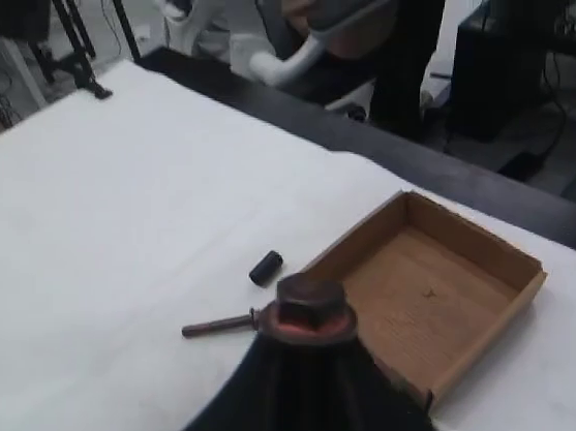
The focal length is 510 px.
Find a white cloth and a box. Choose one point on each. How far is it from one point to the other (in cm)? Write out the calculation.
White cloth: at (120, 238), depth: about 56.0 cm
Box: at (435, 286), depth: about 47.5 cm
Gap in the image plane: about 32.9 cm
Depth gap = 56.0 - 47.5 = 8.5 cm
Distance = sqrt(gap in the image plane^2 + depth gap^2) = sqrt(32.9^2 + 8.5^2) = 34.0 cm
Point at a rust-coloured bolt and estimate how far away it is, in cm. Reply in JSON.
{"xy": [247, 320], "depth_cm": 46.0}
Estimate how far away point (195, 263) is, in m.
0.52
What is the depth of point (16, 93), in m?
2.05
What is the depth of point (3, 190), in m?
0.64
